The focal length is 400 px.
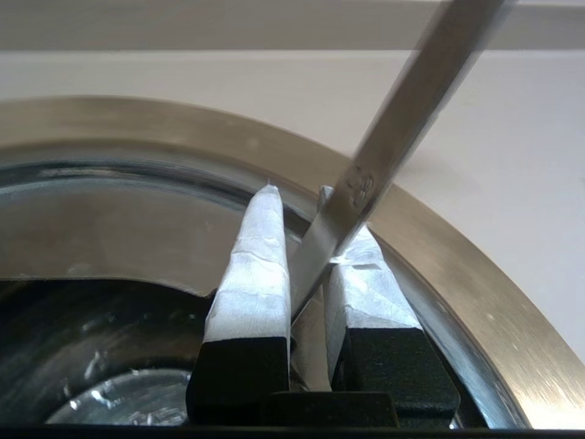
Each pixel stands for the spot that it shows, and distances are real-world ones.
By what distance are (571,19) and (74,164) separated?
0.304 metres

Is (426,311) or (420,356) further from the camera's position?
(426,311)

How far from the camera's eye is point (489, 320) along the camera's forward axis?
0.426 feet

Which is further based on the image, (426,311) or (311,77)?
(311,77)

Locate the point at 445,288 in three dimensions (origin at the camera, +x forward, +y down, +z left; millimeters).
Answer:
(135, 23, -50)

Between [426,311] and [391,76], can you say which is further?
[391,76]

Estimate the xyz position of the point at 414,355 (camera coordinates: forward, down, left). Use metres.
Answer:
(0.079, 0.027, -0.024)

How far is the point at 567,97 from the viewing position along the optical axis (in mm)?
241

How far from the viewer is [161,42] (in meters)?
0.205

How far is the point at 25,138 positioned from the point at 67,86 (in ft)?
0.170

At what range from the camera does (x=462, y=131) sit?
0.208 m

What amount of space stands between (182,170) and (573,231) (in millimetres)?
163

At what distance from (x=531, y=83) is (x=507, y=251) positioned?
5.34 inches

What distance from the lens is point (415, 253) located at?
0.142 metres

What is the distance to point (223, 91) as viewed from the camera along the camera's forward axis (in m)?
0.201

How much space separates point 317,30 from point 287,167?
11.0cm

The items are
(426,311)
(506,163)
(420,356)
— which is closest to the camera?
(420,356)

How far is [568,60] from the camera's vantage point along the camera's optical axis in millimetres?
267

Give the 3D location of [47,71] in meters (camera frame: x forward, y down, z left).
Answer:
(0.185, -0.072, 0.119)

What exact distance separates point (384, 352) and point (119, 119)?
5.35 inches

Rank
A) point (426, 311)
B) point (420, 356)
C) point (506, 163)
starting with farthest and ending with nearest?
1. point (506, 163)
2. point (426, 311)
3. point (420, 356)

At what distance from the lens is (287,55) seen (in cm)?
22.5

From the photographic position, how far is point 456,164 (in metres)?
0.192
